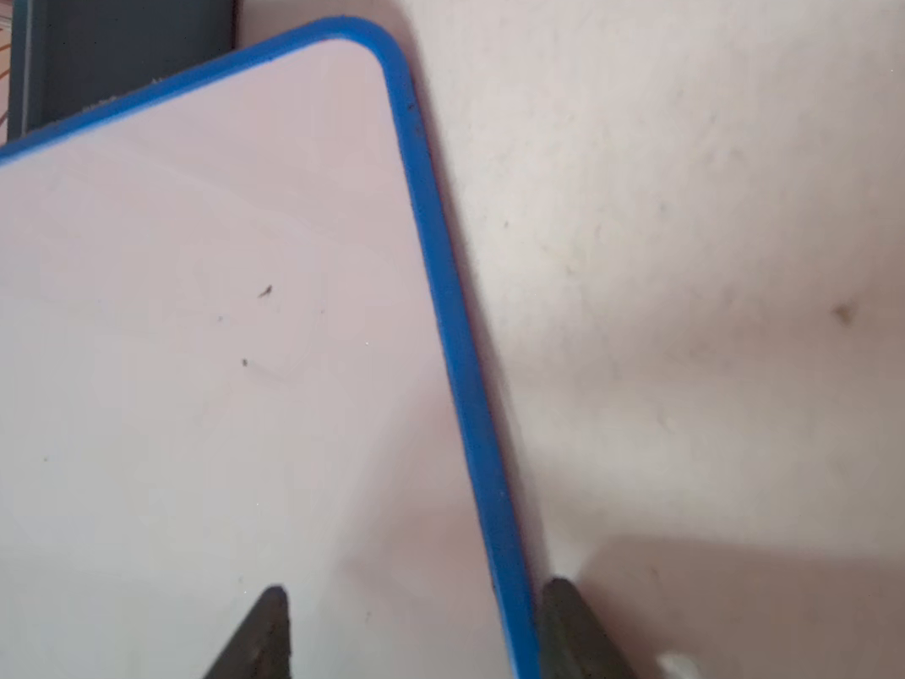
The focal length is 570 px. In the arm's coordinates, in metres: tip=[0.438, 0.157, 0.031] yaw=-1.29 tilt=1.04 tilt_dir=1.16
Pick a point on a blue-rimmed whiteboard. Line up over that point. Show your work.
Blue-rimmed whiteboard: pixel (94, 389)
Going straight down, the gripper lands at: (516, 587)
Offset right in the picture ~ -0.076 m
Offset up in the picture ~ 0.033 m
Picture right, in the arm's axes = (cos(yaw), sin(yaw)) = (cos(-1.29), sin(-1.29)) = (0.277, -0.961)
Picture up, in the arm's axes = (-sin(yaw), cos(yaw)) = (0.961, 0.277)
Move = offset right * picture right + offset up * picture up = -0.076 * (0.277, -0.961) + 0.033 * (0.961, 0.277) = (0.011, 0.082) m
Target = tip + move = (0.438, 0.157) + (0.011, 0.082) = (0.449, 0.239) m
Distance to move = sqrt(0.011**2 + 0.082**2) = 0.083 m
Already lined up (within 0.02 m)? 0.083 >= 0.02, so no
